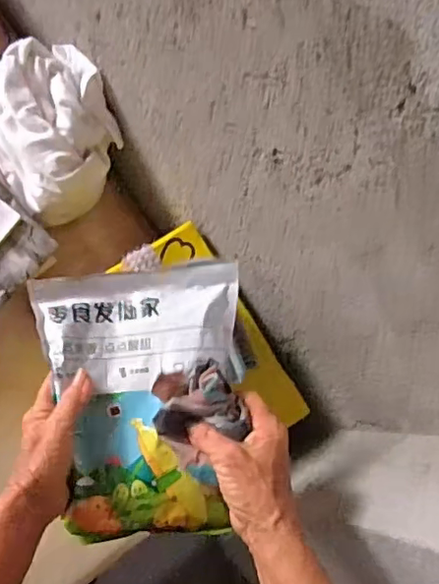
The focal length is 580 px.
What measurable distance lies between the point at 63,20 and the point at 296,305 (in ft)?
1.28

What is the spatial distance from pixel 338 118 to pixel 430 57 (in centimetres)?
8.0

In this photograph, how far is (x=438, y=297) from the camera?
43.0 cm

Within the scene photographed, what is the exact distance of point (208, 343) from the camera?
467 millimetres

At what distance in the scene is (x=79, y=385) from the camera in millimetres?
448

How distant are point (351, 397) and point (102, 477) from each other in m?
0.28

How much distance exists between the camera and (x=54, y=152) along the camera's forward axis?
2.109ft

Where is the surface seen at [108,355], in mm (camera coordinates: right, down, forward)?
(-93, 54, 474)

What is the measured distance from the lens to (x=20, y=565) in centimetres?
37.4

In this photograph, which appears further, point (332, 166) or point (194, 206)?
point (194, 206)

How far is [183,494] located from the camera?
443mm

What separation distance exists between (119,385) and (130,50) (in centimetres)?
32.0

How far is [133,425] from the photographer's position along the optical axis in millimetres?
454

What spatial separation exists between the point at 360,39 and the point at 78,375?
0.956 feet

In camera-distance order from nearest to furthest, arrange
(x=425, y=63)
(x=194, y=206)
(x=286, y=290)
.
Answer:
(x=425, y=63) → (x=286, y=290) → (x=194, y=206)

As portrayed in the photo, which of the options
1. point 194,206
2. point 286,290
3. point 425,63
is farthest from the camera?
point 194,206

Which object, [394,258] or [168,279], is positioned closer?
[394,258]

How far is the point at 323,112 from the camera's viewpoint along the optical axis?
0.43 metres

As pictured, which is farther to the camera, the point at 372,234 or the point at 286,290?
the point at 286,290

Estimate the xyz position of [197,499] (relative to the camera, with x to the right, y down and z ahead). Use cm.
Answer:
(-1.7, 16.8, 44.5)

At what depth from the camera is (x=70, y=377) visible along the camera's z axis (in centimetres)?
45.6

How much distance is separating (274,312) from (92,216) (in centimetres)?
25.9

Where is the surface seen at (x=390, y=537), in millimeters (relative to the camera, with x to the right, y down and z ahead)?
(122, 177, 409)
